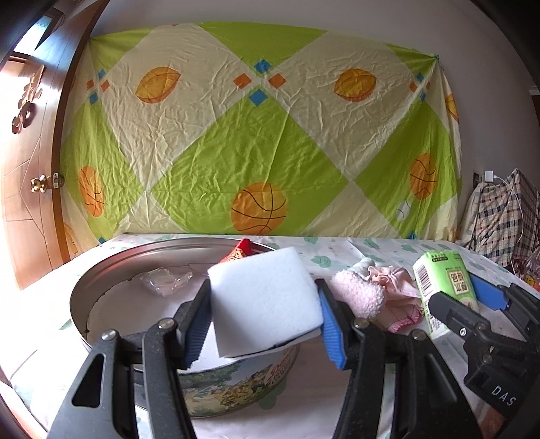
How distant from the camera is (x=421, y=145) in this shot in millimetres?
485

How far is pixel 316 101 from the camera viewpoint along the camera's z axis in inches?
17.58

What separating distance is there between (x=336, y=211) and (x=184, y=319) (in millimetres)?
538

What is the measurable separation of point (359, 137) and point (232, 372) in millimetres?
576

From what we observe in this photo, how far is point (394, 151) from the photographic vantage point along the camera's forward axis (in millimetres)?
491

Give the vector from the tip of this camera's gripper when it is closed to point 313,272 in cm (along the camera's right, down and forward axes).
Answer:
(9.1, 4.1, 23.6)

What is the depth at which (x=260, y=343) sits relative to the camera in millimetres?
86

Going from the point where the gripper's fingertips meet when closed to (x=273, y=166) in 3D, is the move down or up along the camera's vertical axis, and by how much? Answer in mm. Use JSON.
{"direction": "up", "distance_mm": 192}

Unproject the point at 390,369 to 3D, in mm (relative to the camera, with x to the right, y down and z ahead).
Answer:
(123, 134, 138)

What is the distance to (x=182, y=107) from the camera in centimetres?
43.9

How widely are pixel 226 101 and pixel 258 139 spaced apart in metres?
0.135

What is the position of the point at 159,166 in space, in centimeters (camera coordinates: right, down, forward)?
(-27.7, -17.2, 48.1)

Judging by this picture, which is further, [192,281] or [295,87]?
[295,87]

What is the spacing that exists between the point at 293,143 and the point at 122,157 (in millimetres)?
482

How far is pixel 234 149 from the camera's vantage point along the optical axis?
47.7 cm

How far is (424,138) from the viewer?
0.477 metres

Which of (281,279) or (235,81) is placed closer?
(281,279)

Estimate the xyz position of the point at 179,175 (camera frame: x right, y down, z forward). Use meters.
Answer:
(-0.221, -0.144, 0.491)

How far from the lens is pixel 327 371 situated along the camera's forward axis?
6.02 inches

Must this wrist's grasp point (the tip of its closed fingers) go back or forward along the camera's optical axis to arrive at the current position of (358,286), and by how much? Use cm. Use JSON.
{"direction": "forward", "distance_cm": 7.0}

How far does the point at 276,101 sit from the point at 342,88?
0.635 ft

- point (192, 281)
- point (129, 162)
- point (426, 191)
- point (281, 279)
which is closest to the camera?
point (281, 279)

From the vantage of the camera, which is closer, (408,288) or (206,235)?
(408,288)

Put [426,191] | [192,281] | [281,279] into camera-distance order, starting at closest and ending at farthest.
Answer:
[281,279], [192,281], [426,191]

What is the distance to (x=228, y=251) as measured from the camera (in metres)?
0.328

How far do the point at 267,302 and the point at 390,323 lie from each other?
19.3 cm

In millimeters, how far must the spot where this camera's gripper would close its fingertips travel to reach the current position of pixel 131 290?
231
